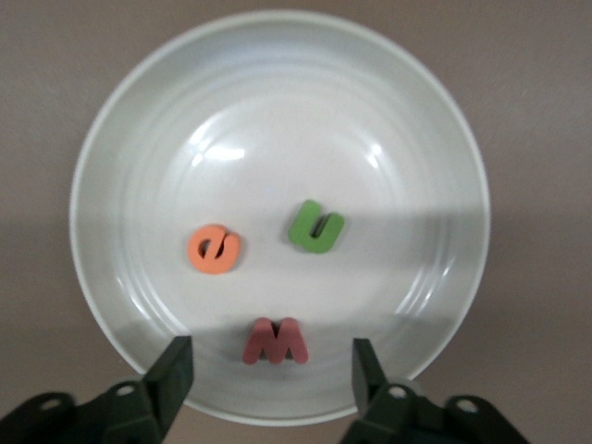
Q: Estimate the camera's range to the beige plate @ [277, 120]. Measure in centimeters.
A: roughly 18.1 centimeters
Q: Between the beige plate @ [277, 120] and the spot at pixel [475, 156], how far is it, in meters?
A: roughly 0.098 meters
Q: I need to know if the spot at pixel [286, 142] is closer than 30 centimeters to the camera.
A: yes
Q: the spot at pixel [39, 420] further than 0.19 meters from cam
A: no
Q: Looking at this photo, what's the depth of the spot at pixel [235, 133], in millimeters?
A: roughly 181 millimeters
